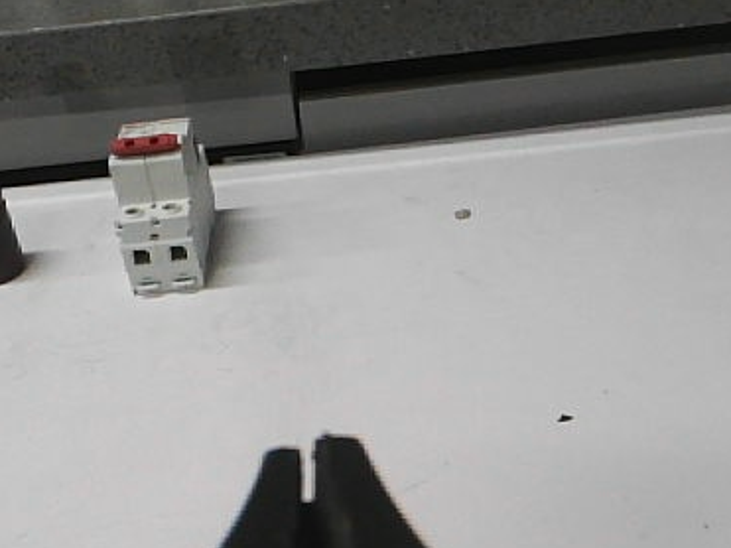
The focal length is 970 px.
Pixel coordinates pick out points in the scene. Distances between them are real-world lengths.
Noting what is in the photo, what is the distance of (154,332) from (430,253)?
138 mm

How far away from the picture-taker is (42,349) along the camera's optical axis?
0.44 m

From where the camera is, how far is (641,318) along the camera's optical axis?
1.372 feet

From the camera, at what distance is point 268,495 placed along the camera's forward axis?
99 mm

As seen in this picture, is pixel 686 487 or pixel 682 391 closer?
pixel 686 487

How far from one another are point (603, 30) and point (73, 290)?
31.4 cm

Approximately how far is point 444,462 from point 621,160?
0.25m

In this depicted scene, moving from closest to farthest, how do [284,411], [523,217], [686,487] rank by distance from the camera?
1. [686,487]
2. [284,411]
3. [523,217]

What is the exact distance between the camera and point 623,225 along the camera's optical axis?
0.48 metres

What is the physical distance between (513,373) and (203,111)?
27.2 centimetres

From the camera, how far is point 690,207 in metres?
0.49

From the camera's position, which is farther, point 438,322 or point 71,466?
point 438,322

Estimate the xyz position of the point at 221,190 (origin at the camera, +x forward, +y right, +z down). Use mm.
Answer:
(554, -83, -48)

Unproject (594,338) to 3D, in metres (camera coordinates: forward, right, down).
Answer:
(0.409, 0.094, 0.026)

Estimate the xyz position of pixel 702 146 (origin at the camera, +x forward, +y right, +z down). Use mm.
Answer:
(543, 183, -69)

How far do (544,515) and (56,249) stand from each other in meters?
0.31

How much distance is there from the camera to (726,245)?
459 millimetres

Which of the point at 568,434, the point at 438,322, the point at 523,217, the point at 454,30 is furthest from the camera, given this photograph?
the point at 454,30

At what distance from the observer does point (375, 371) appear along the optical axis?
0.40 meters

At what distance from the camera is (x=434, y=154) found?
1.862 ft

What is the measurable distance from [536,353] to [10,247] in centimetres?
26.9

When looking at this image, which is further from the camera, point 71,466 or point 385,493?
point 71,466

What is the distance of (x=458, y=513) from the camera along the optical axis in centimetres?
33.5
